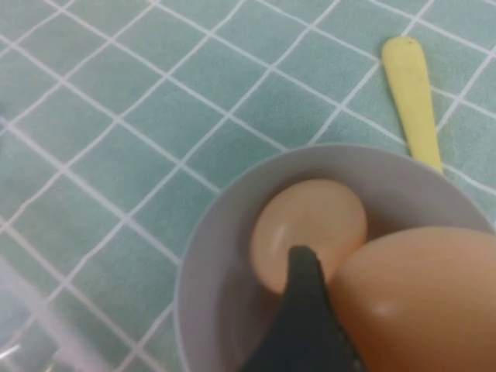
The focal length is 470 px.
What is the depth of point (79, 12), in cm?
33.6
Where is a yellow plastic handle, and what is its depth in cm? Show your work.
Pixel: (412, 91)
Edges: (397, 110), (431, 102)
Size in pixels = sqrt((431 - 397)^2 + (110 - 102)^2) = 35 px
True size: about 1.9 cm
Distance = focal length * true size / size in pixels = 470 * 1.9 / 35 = 25.5 cm
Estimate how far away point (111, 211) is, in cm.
25.6
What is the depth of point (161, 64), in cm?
30.4
